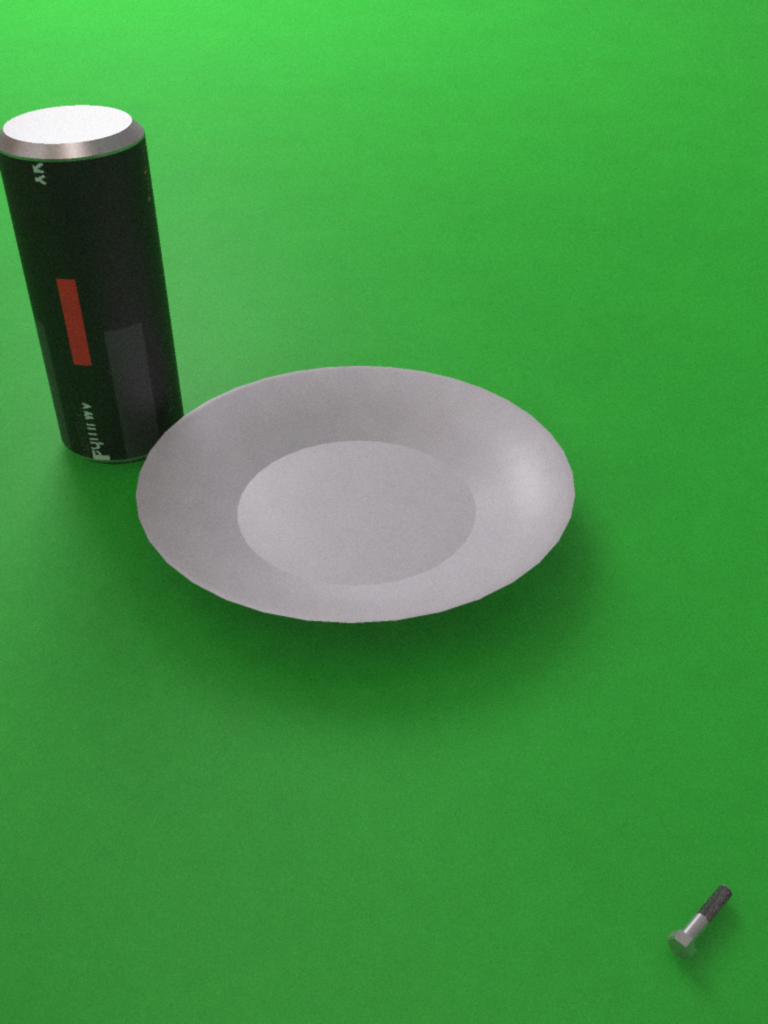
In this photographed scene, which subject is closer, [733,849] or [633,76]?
[733,849]

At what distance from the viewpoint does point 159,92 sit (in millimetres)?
877

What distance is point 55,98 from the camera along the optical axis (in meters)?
0.862

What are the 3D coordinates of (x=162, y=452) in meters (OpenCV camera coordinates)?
(-0.088, -0.024, 0.402)

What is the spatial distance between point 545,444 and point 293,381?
4.58 inches

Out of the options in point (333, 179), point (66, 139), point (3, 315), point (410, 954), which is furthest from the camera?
point (333, 179)

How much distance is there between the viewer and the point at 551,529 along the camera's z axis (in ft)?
1.191

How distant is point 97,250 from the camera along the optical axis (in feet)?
1.210

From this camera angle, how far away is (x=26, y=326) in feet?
1.736

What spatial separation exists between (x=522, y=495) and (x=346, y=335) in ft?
0.564

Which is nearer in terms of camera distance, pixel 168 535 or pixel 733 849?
pixel 733 849

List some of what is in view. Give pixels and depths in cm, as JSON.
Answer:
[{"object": "bolt", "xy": [698, 923], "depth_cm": 25.8}, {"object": "plate", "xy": [355, 494], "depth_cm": 40.6}]

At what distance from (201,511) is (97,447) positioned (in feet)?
0.213

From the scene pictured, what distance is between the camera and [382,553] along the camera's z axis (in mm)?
376

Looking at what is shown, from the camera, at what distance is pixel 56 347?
395mm

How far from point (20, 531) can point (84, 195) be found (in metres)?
0.129

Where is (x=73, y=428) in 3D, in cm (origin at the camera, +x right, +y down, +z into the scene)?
(-12.8, -3.4, 41.8)

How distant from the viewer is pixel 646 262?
0.595 metres
